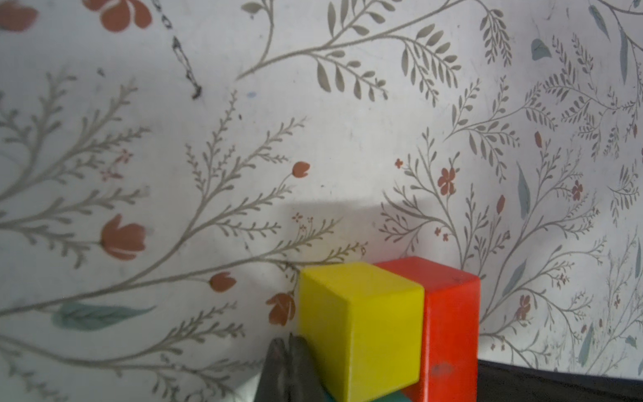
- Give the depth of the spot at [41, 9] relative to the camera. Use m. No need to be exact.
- 0.06 metres
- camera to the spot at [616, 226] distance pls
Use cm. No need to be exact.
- 26 centimetres
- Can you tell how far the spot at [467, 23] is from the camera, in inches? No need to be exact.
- 6 inches
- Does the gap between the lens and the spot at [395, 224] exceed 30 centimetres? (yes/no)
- No
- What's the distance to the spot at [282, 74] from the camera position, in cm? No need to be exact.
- 9 centimetres
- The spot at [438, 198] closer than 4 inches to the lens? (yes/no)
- No
